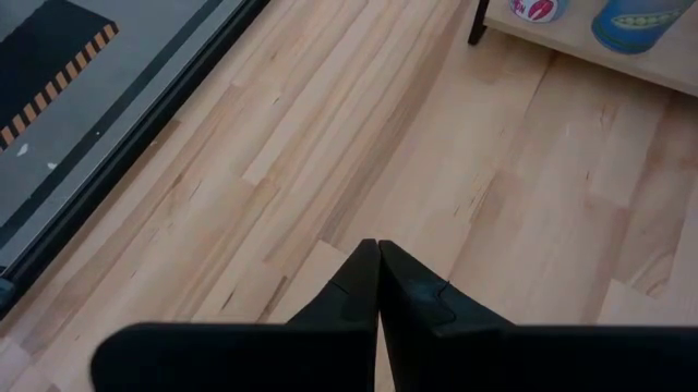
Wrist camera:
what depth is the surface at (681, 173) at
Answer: about 37.5 cm
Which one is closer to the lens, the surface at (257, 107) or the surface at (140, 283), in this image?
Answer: the surface at (140, 283)
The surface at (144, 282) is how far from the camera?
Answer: about 37.8 cm
